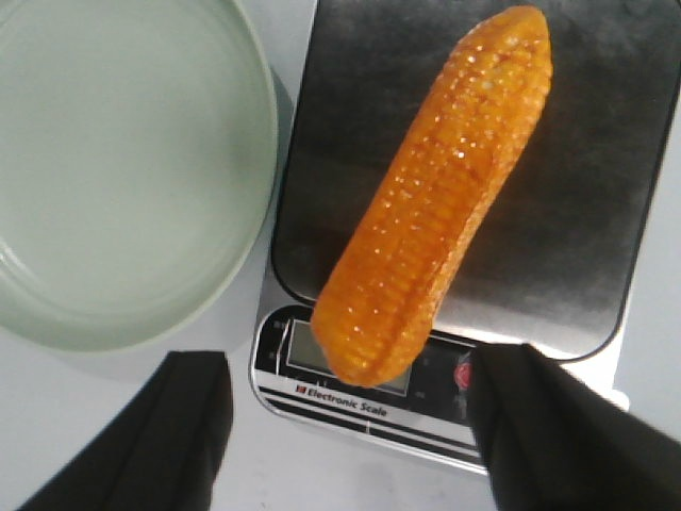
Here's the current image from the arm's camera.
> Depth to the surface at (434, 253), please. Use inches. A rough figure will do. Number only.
6
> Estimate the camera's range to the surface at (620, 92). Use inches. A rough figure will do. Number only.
7
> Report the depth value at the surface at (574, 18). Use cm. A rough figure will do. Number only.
19
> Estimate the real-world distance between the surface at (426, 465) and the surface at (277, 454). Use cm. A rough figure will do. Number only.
7
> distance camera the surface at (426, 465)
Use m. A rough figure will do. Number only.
0.25
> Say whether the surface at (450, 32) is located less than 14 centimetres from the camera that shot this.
no
